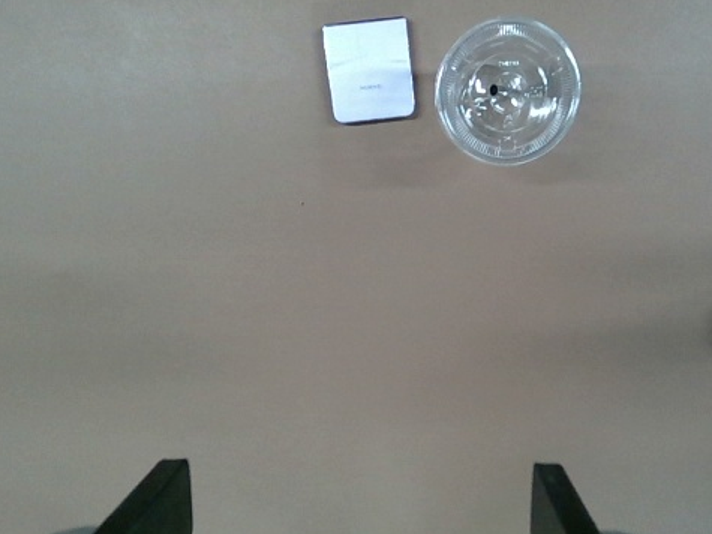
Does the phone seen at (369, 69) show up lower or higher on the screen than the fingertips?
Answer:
higher
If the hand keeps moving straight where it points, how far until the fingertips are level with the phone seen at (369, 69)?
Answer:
about 15.1 in
